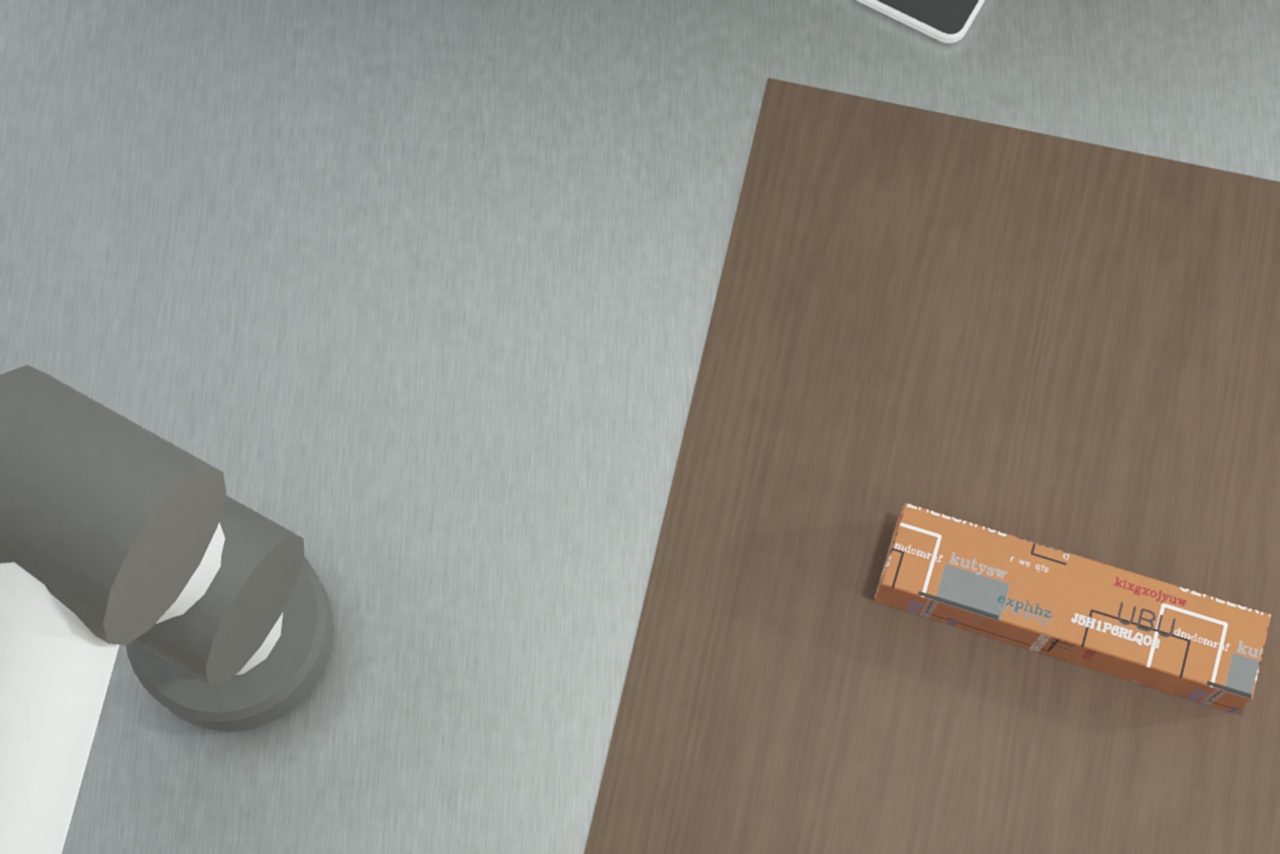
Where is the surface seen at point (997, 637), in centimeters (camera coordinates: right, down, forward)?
(19.1, 11.3, 105.3)

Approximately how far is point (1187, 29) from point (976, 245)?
0.196 metres

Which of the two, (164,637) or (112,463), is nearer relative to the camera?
(112,463)

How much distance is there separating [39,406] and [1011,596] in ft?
1.674

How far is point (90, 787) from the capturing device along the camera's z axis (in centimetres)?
103.4

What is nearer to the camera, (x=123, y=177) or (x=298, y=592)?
(x=298, y=592)

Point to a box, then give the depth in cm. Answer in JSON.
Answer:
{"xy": [1073, 608], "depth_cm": 102.5}

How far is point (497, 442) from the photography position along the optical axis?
1097 mm

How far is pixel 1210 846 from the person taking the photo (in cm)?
102.2

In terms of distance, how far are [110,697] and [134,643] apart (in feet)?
0.149

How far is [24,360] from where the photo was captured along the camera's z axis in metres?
1.113

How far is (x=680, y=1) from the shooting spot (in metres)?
1.190

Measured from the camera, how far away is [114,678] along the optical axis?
1.053 m

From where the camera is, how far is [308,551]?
1076 millimetres

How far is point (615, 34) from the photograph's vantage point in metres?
1.182

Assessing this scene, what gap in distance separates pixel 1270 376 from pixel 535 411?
413 mm

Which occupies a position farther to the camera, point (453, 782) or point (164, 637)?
point (453, 782)

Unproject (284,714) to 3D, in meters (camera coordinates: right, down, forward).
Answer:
(-0.188, 0.152, 1.042)
